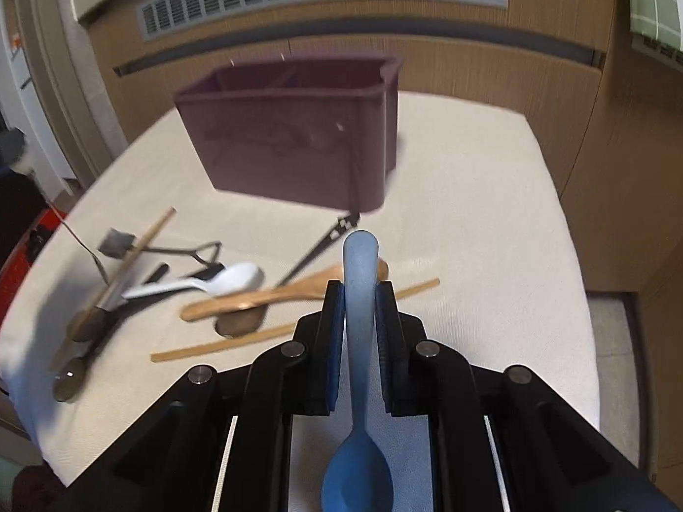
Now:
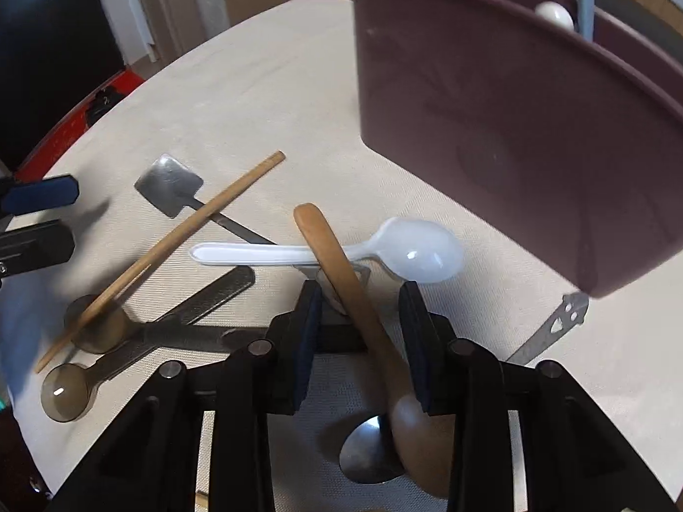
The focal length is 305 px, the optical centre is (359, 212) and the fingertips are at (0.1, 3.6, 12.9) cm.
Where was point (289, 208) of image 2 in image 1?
[180, 232]
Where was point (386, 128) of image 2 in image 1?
[228, 176]
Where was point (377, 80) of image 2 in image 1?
[216, 155]
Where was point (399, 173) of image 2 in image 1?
[232, 196]
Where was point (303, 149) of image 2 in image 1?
[183, 202]
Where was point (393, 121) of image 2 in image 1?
[232, 171]
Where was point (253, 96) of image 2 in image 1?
[152, 185]
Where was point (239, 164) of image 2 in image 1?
[151, 221]
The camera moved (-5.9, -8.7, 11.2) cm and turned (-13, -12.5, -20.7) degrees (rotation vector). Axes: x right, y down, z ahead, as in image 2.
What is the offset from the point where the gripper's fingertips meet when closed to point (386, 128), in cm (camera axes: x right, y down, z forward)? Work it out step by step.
Same point in image 1: (228, 176)
Lens distortion: too large to triangulate
Depth ≈ 15.6 cm
Right of the camera = (x - centre x) · depth / focal length = (386 - 359) · 15.6 / 305 = 1.4 cm
Down from the camera = (y - centre y) · depth / focal length = (128 - 212) · 15.6 / 305 = -4.3 cm
Offset = (right, down, depth) - fingertips = (1.4, -4.3, 15.6) - (0.1, 3.6, 12.9) = (1.3, -7.9, 2.7) cm
Between the fingers? no
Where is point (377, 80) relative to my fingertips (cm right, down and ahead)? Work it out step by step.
Same point in image 1: (216, 155)
Lens distortion: too large to triangulate
Depth ≈ 13.5 cm
Right of the camera ≈ 0.8 cm
Down from the camera ≈ -6.3 cm
Offset = (right, down, depth) - fingertips = (0.8, -6.3, 13.5) - (0.1, 3.6, 12.9) = (0.7, -9.9, 0.6) cm
Between the fingers? no
